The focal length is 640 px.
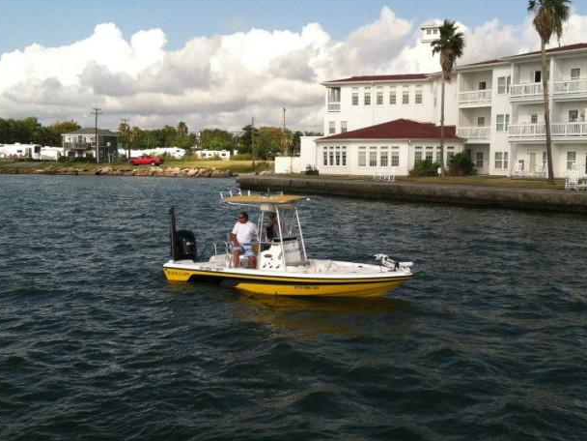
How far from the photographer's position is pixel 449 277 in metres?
20.9

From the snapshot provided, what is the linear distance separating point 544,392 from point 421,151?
5257cm

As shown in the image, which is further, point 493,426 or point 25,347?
point 25,347

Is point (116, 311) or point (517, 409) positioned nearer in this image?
point (517, 409)

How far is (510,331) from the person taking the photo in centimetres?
1477

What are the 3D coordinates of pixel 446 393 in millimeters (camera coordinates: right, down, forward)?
(2666, 3001, 11151)

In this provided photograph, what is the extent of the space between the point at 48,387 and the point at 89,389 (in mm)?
767

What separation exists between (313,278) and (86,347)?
582 cm

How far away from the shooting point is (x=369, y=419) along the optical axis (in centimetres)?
1022

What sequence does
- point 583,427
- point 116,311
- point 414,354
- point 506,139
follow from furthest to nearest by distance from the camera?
1. point 506,139
2. point 116,311
3. point 414,354
4. point 583,427

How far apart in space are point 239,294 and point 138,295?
118 inches

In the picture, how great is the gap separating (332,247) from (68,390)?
1678cm

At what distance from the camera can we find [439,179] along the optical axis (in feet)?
182

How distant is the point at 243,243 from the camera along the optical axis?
18324 mm

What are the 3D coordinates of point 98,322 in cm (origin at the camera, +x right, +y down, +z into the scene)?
(-476, 249, 1599)

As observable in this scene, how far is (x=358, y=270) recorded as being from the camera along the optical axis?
17.4 meters

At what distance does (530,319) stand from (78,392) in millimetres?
10585

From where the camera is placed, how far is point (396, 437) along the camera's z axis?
9585 millimetres

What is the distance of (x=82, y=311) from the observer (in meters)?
17.1

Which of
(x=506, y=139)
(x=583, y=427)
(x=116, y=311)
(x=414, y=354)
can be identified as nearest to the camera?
(x=583, y=427)

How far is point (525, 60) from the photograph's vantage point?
5375 cm

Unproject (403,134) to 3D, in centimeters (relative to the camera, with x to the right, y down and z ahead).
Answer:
(1075, -838, 6268)

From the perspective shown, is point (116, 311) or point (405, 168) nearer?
point (116, 311)
